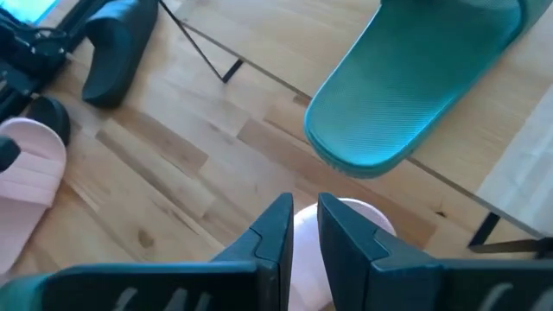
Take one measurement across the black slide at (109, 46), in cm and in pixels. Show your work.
Actual span ≈ 10.2 cm
Edges: (89, 38), (140, 58)
Span in the image = sqrt((140 - 89)^2 + (58 - 38)^2) = 55 px
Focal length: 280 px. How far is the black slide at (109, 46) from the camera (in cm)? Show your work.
Depth = focal length * actual span / span in the image = 280 * 10.2 / 55 = 51.9 cm
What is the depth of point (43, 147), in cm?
45.3
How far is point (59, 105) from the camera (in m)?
0.53
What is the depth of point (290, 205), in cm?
9.2
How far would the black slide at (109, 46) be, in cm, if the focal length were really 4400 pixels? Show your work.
Depth = focal length * actual span / span in the image = 4400 * 10.2 / 55 = 816.0 cm
